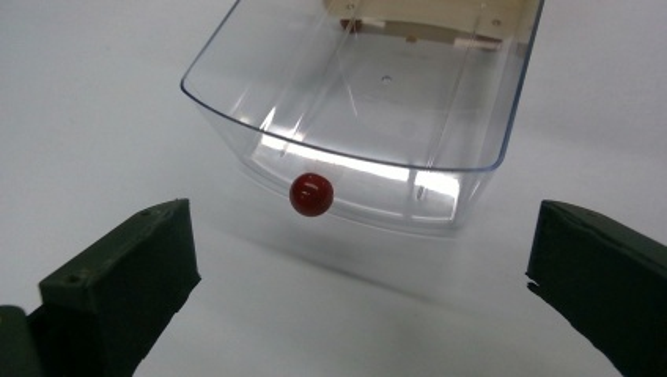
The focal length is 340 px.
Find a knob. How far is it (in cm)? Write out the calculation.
Location: (312, 195)
Edge pixels: (290, 194), (334, 194)
Apparent size = 334 - 290 = 44 px
Physical size: about 1.8 cm
Distance from the camera = focal length * physical size / apparent size = 340 * 1.8 / 44 = 13.9 cm
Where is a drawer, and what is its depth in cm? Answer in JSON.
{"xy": [354, 110], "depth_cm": 20.4}
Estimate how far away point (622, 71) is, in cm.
19.7
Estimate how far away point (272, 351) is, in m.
0.138
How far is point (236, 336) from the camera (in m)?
0.142
